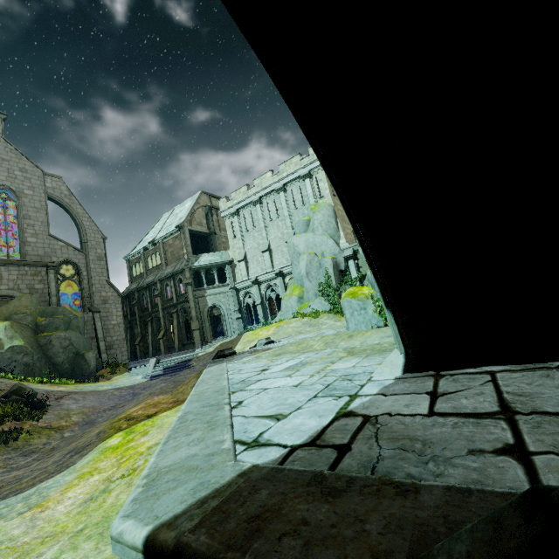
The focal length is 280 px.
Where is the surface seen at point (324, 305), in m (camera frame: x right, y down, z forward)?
(3.76, 2.15, 23.34)

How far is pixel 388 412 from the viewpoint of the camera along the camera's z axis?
2.34 metres

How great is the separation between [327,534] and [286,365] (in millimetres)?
5132

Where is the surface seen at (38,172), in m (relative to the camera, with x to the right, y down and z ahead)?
(-23.26, -10.34, 27.02)

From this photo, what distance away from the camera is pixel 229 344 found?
879 inches

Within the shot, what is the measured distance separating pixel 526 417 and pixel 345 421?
122cm

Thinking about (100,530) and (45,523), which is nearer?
(100,530)

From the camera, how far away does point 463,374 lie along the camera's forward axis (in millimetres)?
2939

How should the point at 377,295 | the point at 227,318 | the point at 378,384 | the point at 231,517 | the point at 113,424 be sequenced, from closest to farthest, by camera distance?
the point at 231,517, the point at 378,384, the point at 377,295, the point at 113,424, the point at 227,318

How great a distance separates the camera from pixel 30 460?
29.4 ft

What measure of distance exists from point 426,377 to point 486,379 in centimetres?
57

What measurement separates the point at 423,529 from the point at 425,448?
2.36ft

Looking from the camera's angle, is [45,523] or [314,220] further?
[314,220]

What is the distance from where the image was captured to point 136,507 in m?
1.69

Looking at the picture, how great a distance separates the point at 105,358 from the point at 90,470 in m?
24.2

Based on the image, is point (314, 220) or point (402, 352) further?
point (314, 220)

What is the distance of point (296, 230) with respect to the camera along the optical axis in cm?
2739

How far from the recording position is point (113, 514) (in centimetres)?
363

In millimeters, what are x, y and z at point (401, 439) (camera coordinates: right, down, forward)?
(811, 1066, 1859)

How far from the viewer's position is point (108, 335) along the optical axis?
2816 cm

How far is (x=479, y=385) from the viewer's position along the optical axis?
8.25 ft

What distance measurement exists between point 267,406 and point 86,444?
23.8ft

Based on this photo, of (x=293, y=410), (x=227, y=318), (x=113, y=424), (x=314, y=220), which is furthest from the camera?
(x=227, y=318)
